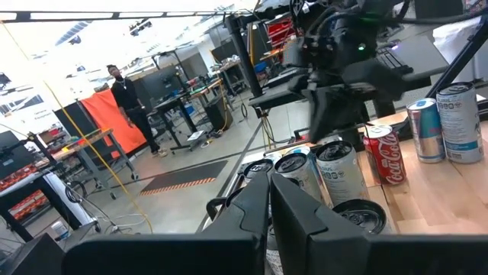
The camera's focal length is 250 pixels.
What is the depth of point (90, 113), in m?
4.617
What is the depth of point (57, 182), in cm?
291.9
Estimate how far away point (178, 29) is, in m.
5.030
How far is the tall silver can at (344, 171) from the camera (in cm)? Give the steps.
Actual size: about 5.1 cm
Opposite edges: (323, 178), (359, 167)
Apparent size = sqrt((359 - 323)^2 + (178 - 167)^2) = 38 px
Distance from the camera = focal length * actual size / apparent size = 250 * 5.1 / 38 = 33.6 cm
